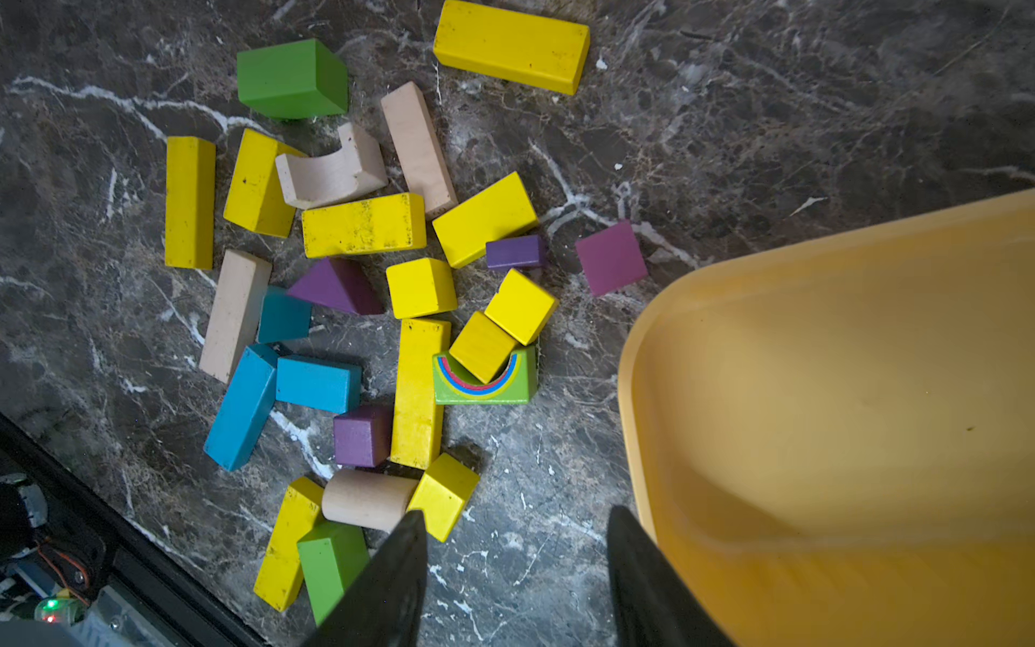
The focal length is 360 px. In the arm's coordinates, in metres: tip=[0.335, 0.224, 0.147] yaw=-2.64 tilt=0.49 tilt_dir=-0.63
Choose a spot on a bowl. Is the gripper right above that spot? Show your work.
Bowl: at (840, 392)
Spot straight below the gripper: (565, 401)
Error right in the picture ≈ 0.145 m
Error up in the picture ≈ 0.015 m
Picture right, in the arm's axes = (cos(yaw), sin(yaw)) = (cos(-2.64), sin(-2.64)) = (-0.877, -0.481)
Picture up, in the arm's axes = (-sin(yaw), cos(yaw)) = (0.481, -0.877)
Move = error right * picture right + error up * picture up = 0.145 * (-0.877, -0.481) + 0.015 * (0.481, -0.877) = (-0.120, -0.083) m
New position = tip + move = (0.335, 0.224) + (-0.120, -0.083) = (0.215, 0.141) m
Length of the move = sqrt((-0.120)^2 + (-0.083)^2) = 0.146 m
Lined up (within 0.02 m)? 0.146 >= 0.02, so no
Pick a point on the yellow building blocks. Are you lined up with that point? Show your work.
Yellow building blocks: at (363, 225)
Spot straight below the gripper: (565, 401)
Error right in the picture ≈ -0.125 m
Error up in the picture ≈ 0.103 m
Picture right, in the arm's axes = (cos(yaw), sin(yaw)) = (cos(-2.64), sin(-2.64)) = (-0.877, -0.481)
Picture up, in the arm's axes = (-sin(yaw), cos(yaw)) = (0.481, -0.877)
Move = error right * picture right + error up * picture up = -0.125 * (-0.877, -0.481) + 0.103 * (0.481, -0.877) = (0.159, -0.030) m
New position = tip + move = (0.335, 0.224) + (0.159, -0.030) = (0.494, 0.194) m
Length of the move = sqrt(0.159^2 + (-0.030)^2) = 0.162 m
Lined up (within 0.02 m)? 0.162 >= 0.02, so no
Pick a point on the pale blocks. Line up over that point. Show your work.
Pale blocks: at (417, 146)
Spot straight below the gripper: (565, 401)
Error right in the picture ≈ -0.092 m
Error up in the picture ≈ 0.148 m
Picture right, in the arm's axes = (cos(yaw), sin(yaw)) = (cos(-2.64), sin(-2.64)) = (-0.877, -0.481)
Picture up, in the arm's axes = (-sin(yaw), cos(yaw)) = (0.481, -0.877)
Move = error right * picture right + error up * picture up = -0.092 * (-0.877, -0.481) + 0.148 * (0.481, -0.877) = (0.152, -0.086) m
New position = tip + move = (0.335, 0.224) + (0.152, -0.086) = (0.487, 0.138) m
Length of the move = sqrt(0.152^2 + (-0.086)^2) = 0.175 m
Lined up to begin with (within 0.02 m)? 0.175 >= 0.02, so no
